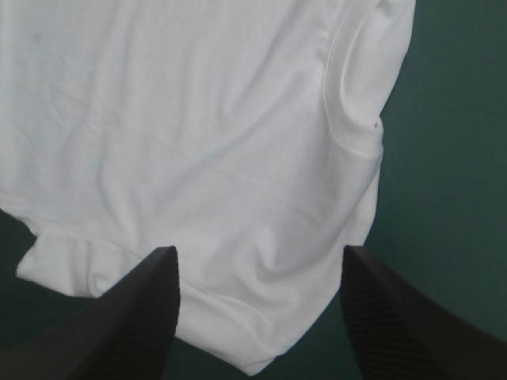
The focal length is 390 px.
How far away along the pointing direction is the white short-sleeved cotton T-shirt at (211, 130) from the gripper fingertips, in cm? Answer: ~21 centimeters
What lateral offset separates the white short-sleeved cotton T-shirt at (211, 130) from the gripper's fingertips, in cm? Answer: Left by 4 centimeters
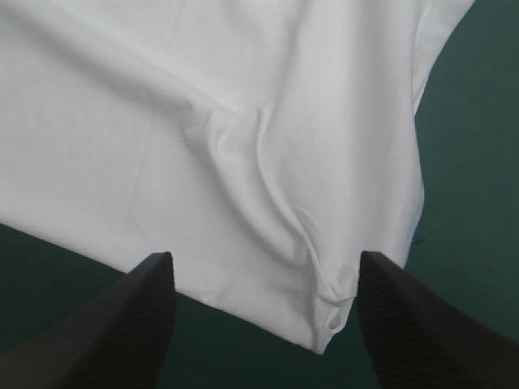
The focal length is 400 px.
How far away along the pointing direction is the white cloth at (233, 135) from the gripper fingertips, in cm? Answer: ~14 centimeters
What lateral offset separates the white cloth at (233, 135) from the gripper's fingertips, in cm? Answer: Left by 2 centimeters
